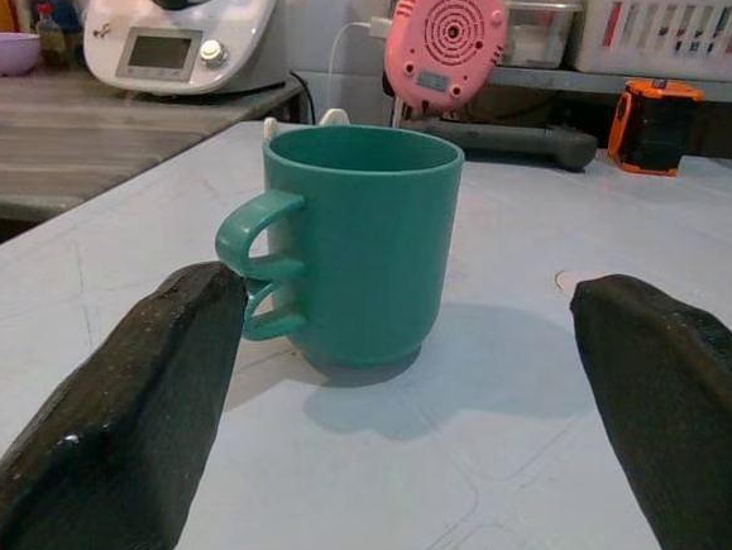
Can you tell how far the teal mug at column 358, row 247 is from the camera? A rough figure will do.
0.18 m

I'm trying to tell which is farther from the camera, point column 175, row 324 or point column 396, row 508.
point column 396, row 508

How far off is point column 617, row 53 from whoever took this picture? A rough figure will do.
0.58 m

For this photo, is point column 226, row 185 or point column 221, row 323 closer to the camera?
point column 221, row 323

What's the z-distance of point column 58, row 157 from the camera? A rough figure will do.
0.48 m

